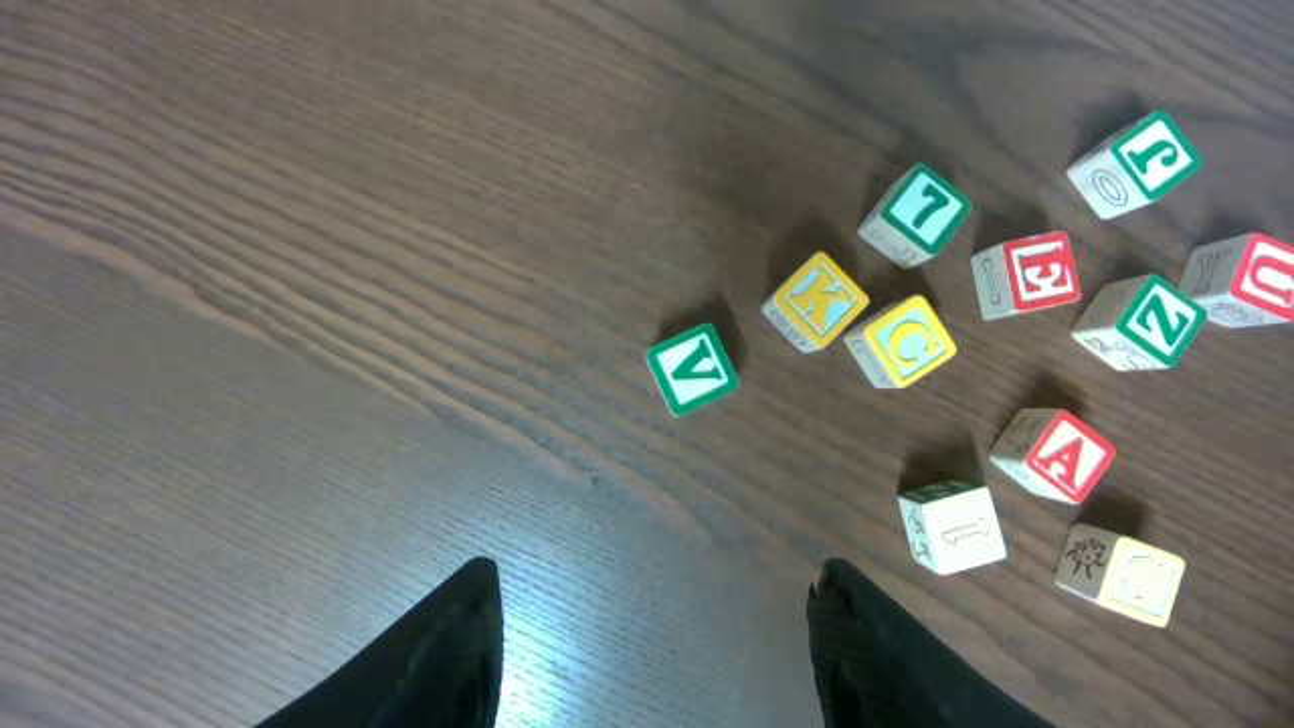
If the photo were rotated 180 degrees, would the yellow-faced cube at (815, 304) be to the left or right of the green-faced cube at (1139, 324)?
Answer: right
If a scanner read the photo column by column starting from the left, which would it reach first: the green-faced cube at (1139, 324) or the yellow-faced cube at (815, 304)?
Answer: the yellow-faced cube
